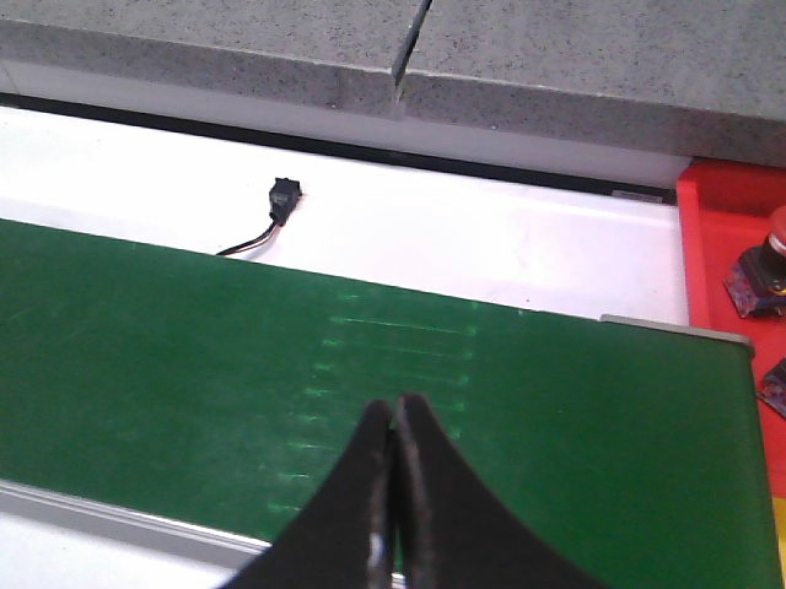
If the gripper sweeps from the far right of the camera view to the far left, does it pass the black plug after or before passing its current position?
after

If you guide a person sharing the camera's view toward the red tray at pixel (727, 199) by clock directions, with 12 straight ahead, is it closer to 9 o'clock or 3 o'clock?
3 o'clock

